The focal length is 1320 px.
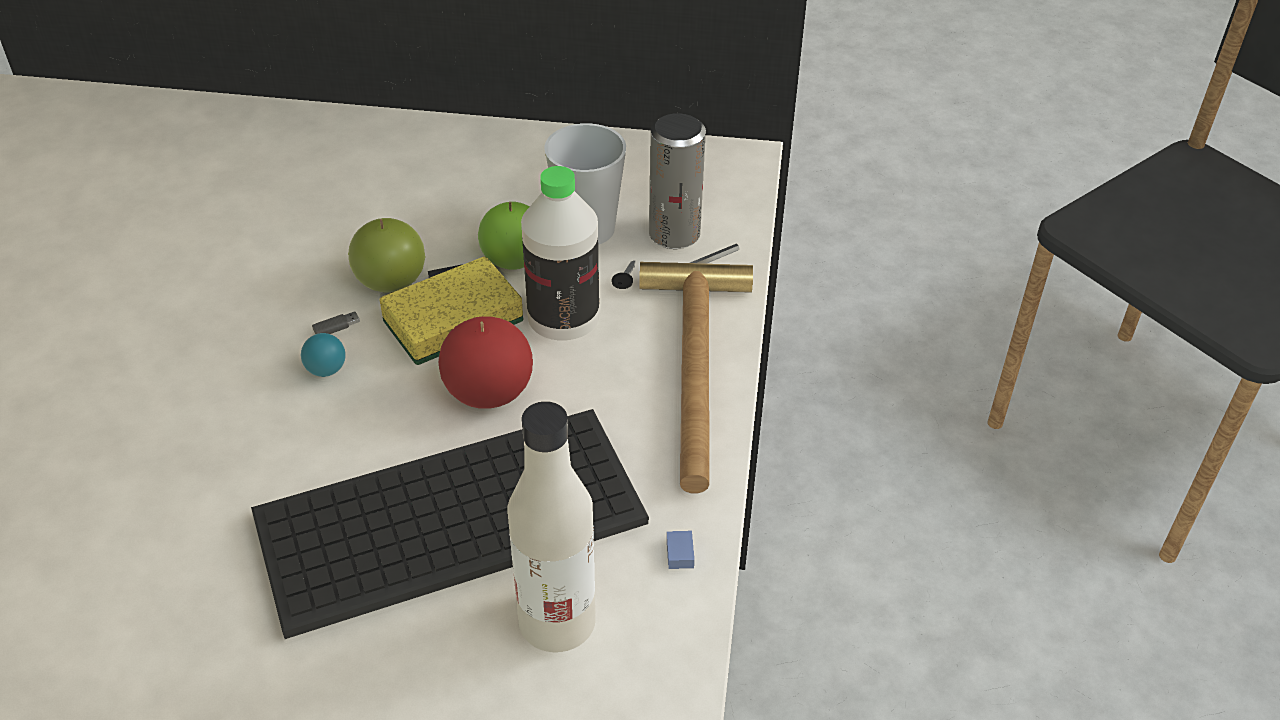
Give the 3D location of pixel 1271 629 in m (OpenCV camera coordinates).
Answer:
(1.013, 0.432, 2.122)

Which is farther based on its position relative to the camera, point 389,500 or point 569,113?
point 569,113

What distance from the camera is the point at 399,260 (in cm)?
125.3

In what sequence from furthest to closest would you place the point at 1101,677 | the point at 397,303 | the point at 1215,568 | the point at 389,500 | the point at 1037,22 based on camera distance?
the point at 1037,22
the point at 1215,568
the point at 1101,677
the point at 397,303
the point at 389,500

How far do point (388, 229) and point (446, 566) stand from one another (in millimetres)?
369

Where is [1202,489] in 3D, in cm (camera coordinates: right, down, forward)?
(88.4, 20.4, 207.9)

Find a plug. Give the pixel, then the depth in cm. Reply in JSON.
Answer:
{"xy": [336, 323], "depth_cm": 125.1}

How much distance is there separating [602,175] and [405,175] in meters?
0.267

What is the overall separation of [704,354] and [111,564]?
53.2cm

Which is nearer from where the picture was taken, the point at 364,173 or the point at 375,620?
the point at 375,620

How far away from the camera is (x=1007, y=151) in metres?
3.035

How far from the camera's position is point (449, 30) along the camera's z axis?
1.544 m

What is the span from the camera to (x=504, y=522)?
107.4cm

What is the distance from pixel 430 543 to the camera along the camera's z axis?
1059 millimetres

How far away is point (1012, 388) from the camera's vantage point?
2.353 metres

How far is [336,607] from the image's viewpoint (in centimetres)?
101.8

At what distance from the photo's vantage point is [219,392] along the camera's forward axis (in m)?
1.198

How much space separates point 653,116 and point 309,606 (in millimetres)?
797
